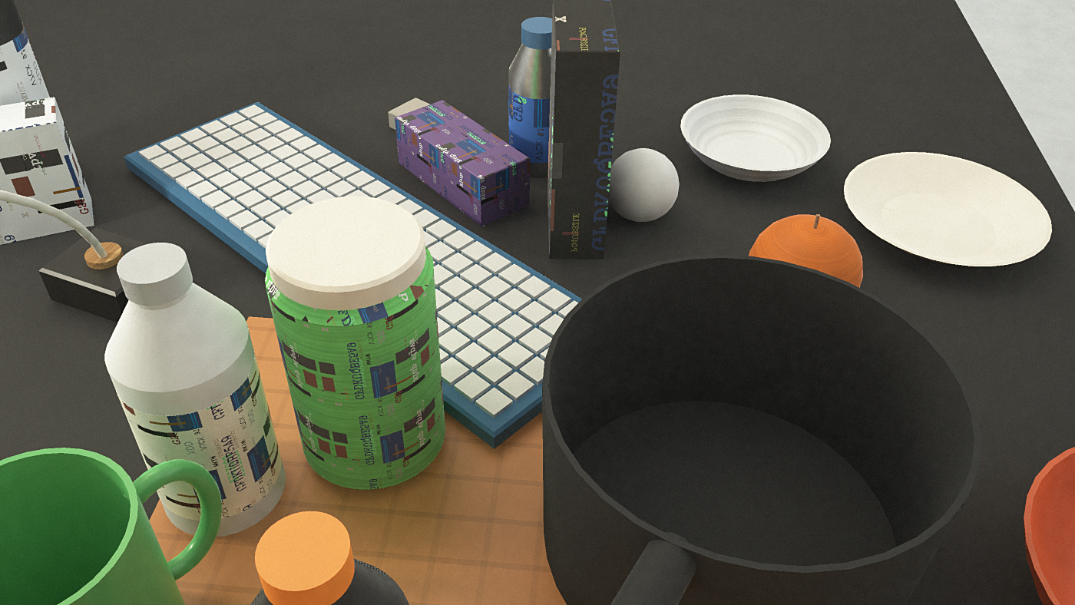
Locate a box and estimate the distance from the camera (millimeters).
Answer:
(463, 162), 709 millimeters

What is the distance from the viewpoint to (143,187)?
2.478 feet

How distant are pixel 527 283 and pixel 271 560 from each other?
14.47 inches

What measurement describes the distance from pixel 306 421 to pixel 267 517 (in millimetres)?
61

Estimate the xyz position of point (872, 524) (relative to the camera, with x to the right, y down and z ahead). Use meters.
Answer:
(0.184, 0.122, 0.510)

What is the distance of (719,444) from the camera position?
55.1 cm

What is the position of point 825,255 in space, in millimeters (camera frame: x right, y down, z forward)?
(186, -30, 596)

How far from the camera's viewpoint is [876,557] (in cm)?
36.4

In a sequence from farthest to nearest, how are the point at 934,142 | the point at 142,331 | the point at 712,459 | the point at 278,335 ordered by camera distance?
the point at 934,142 > the point at 712,459 > the point at 278,335 > the point at 142,331

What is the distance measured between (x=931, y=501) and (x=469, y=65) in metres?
0.636

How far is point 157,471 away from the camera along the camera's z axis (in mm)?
417

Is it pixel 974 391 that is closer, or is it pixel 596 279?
pixel 974 391

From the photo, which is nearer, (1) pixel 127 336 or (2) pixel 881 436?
(1) pixel 127 336

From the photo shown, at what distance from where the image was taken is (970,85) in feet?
2.994

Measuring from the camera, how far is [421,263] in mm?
455

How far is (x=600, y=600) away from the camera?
1.418 ft

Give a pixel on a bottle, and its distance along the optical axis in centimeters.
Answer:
(193, 389), 43.1 centimeters

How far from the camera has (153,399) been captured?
0.430 m

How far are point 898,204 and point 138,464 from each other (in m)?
0.589
